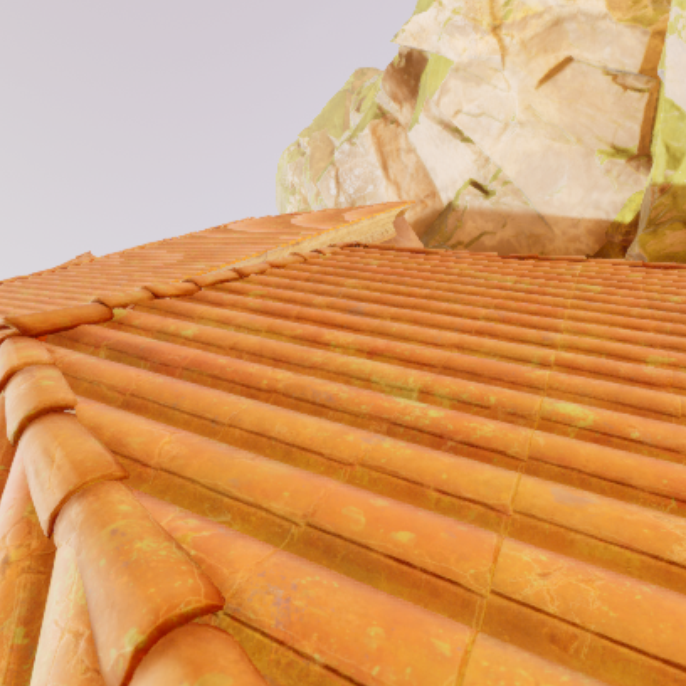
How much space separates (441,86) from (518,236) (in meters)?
5.51

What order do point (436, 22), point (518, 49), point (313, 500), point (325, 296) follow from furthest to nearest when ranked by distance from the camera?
1. point (436, 22)
2. point (518, 49)
3. point (325, 296)
4. point (313, 500)

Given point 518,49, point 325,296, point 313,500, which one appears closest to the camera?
point 313,500

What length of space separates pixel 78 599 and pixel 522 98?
689 inches

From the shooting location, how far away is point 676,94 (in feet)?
37.8

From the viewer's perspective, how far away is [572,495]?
1230 mm

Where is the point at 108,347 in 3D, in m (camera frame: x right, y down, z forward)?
(-0.90, 0.01, 1.99)

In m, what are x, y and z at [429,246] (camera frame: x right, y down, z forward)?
(3.19, -3.70, 20.56)

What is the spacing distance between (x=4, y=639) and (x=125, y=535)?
303mm

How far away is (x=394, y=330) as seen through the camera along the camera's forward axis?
238 centimetres

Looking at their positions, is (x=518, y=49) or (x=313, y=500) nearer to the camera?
(x=313, y=500)

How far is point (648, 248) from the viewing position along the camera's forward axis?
11658 millimetres

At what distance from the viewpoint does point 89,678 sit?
0.80m

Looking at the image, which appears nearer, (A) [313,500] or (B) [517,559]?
(B) [517,559]

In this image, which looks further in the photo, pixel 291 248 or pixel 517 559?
pixel 291 248

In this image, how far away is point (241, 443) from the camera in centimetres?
144

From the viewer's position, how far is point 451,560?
1.01 metres

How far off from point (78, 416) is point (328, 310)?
4.99ft

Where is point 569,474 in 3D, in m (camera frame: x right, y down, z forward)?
(0.55, 0.32, 1.38)

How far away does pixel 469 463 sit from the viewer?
133 centimetres

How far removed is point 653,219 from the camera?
11.9 meters

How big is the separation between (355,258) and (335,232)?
754 centimetres

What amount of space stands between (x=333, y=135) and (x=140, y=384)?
1681 inches
